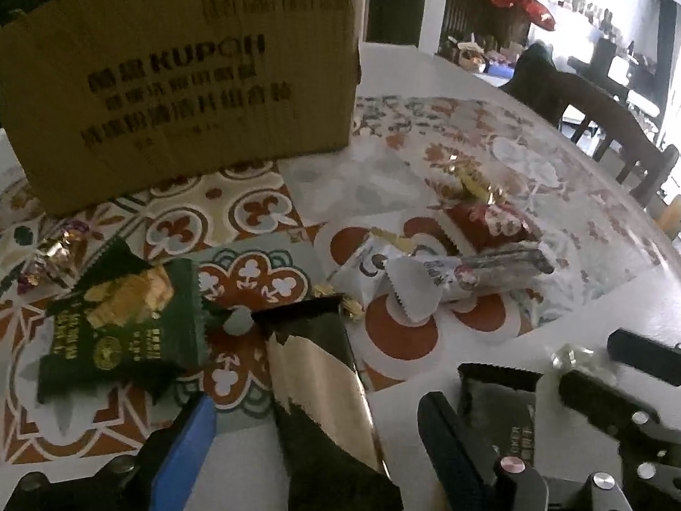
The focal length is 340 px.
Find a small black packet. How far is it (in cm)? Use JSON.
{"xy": [341, 483], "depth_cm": 10.4}
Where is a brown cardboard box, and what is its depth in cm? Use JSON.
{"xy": [197, 64], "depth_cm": 14.7}
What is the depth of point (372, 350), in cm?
14.3
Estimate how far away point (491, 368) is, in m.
0.13
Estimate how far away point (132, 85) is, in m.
0.14
